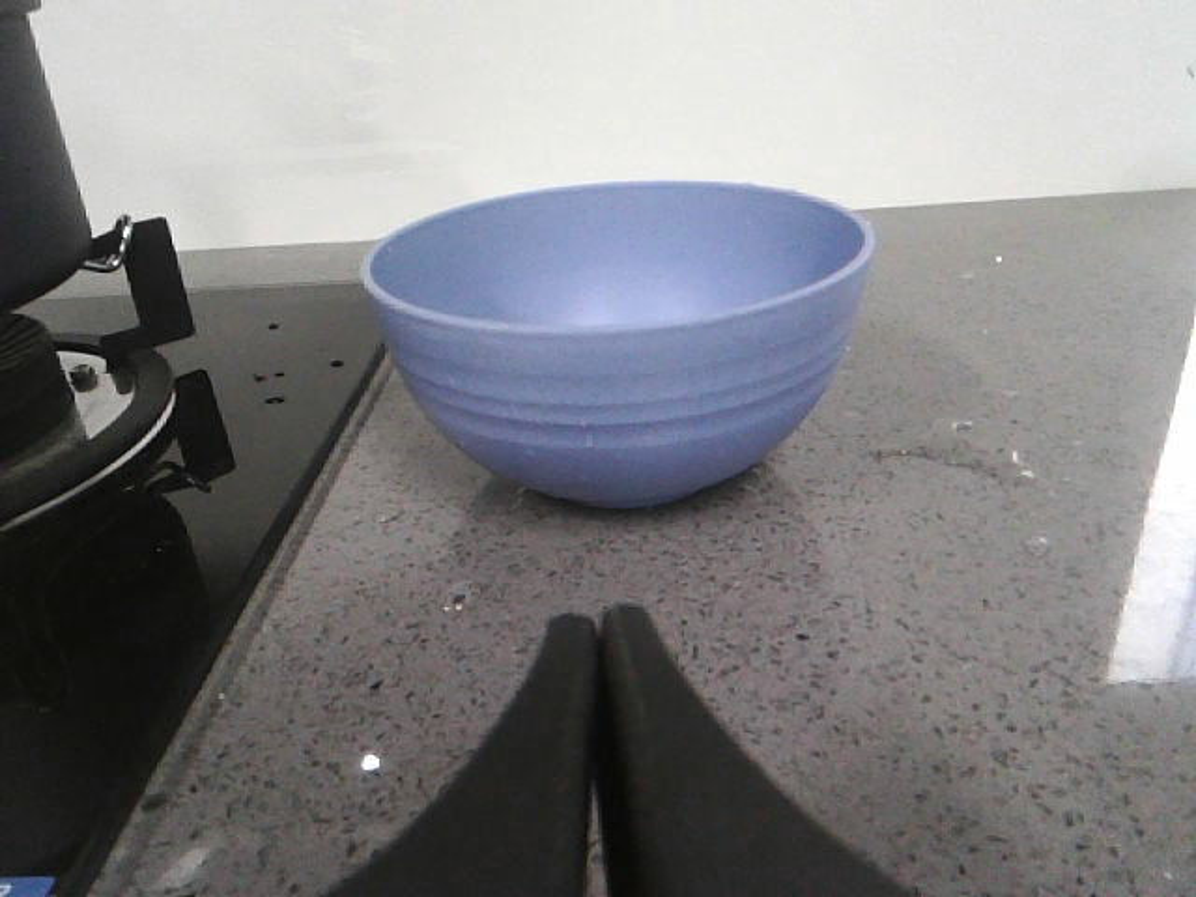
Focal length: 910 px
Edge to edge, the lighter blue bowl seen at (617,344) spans 5 inches.
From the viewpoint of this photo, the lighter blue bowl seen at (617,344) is 8 inches away.
